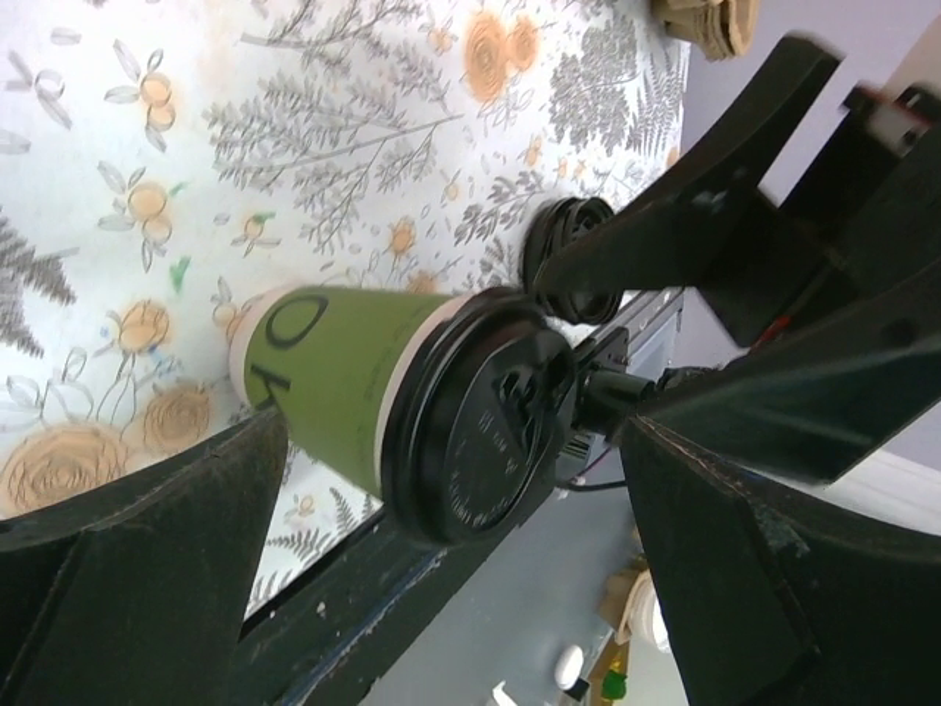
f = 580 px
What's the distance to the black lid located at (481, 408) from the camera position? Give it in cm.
17.7 centimetres
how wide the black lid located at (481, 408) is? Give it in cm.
7.9 centimetres
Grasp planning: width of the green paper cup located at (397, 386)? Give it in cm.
7.4 centimetres
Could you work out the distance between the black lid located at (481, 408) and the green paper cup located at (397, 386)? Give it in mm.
27 millimetres
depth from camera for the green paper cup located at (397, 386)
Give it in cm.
17.2 centimetres
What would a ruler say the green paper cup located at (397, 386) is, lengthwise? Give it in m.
0.119 metres
